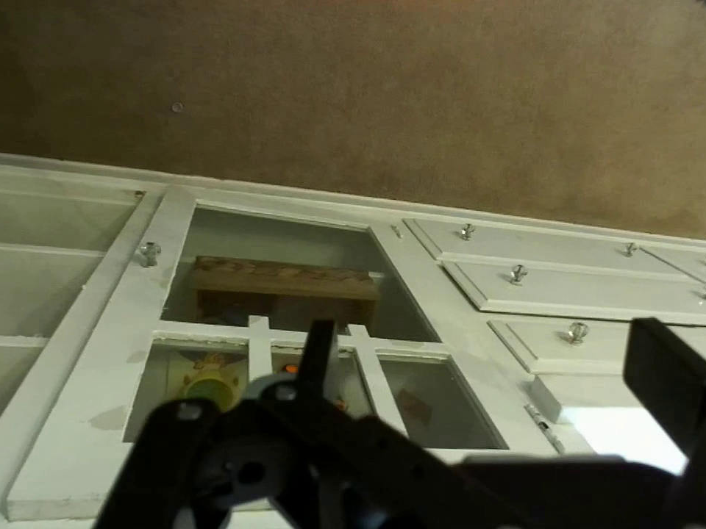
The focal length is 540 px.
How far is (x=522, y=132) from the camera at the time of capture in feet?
4.258

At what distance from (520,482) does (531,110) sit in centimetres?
132.0

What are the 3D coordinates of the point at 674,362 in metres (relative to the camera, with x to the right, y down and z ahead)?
(0.080, 0.024, 0.130)

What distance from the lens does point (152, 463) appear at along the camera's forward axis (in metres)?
0.095

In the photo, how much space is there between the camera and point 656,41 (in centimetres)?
125.5

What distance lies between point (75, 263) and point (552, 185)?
108.6 cm

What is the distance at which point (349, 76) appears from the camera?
1.196 metres

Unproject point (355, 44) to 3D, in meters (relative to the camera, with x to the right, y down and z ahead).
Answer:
(0.007, -0.476, 1.172)

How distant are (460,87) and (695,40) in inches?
23.51

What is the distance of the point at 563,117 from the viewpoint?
1297 mm

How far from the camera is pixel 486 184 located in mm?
1336

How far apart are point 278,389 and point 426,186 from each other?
1238mm

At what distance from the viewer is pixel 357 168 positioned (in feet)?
4.192

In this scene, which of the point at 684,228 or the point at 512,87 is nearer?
the point at 512,87

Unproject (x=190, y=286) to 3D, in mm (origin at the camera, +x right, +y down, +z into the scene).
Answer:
(-256, 36, 874)

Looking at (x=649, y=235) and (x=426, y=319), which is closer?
(x=426, y=319)

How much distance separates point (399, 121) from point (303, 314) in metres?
0.556

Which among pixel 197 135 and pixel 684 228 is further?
pixel 684 228

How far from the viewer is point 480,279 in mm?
912

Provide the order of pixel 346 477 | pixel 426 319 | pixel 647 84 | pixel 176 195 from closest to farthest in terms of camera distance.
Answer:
pixel 346 477 < pixel 426 319 < pixel 176 195 < pixel 647 84

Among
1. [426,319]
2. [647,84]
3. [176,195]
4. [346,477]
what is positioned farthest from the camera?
[647,84]

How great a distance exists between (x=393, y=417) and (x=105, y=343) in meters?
0.313

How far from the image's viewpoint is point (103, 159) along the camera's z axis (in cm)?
121.9
